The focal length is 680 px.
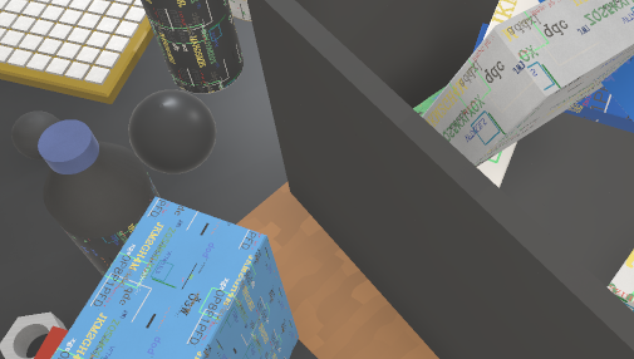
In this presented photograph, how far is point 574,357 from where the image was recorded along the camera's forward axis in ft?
0.954

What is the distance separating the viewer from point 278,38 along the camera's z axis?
0.375 metres

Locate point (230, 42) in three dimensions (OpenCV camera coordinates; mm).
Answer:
(-72, -116, 584)

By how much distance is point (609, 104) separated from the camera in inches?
17.35

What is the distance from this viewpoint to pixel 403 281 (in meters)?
0.438

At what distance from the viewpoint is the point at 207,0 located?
21.01 inches

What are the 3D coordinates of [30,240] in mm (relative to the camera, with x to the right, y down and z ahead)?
(-221, 48, 552)

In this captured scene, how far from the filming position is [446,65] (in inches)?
21.58

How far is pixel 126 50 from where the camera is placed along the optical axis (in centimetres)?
63.3

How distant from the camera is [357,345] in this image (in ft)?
1.581

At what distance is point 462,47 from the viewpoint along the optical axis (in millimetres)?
544
